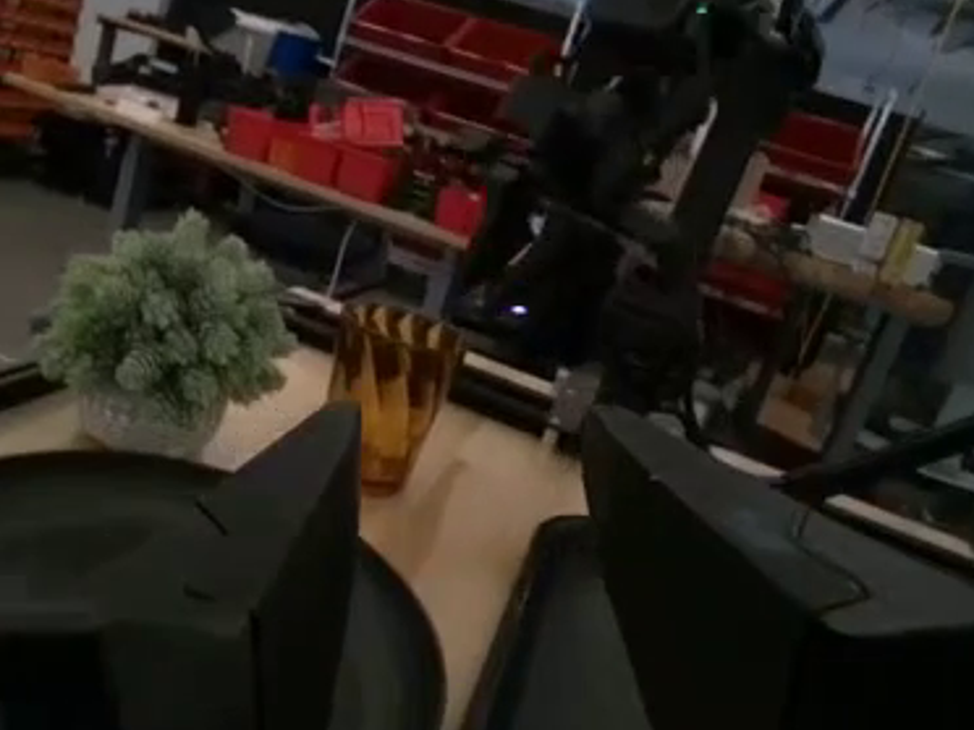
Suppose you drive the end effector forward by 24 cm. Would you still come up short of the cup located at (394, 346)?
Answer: yes
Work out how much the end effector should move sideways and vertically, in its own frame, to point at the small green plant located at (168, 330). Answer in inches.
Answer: Aligning the claw with the small green plant located at (168, 330) in the gripper's own frame takes 5.8 in to the left and 4.8 in down.
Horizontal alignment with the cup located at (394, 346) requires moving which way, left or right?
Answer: Looks like left.
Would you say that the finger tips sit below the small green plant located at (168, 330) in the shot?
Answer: Yes.
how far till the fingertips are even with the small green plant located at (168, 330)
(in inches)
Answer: Approx. 13.6 in.
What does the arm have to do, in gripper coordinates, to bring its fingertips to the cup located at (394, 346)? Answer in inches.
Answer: The hand-frame displacement from the fingertips to the cup located at (394, 346) is 0.8 in to the left, 6.2 in down and 16.1 in forward.
